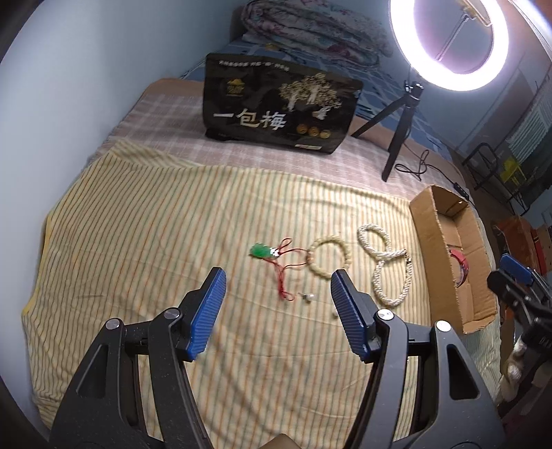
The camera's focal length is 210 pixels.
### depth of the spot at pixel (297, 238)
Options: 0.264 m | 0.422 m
0.264 m

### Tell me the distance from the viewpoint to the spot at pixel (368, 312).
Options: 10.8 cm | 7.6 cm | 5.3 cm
7.6 cm

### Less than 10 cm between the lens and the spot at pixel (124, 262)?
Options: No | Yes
No

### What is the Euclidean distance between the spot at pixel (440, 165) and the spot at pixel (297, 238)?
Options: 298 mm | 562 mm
562 mm

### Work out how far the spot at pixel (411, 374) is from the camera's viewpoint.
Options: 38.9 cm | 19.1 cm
19.1 cm

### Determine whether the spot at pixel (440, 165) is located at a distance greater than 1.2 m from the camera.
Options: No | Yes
No

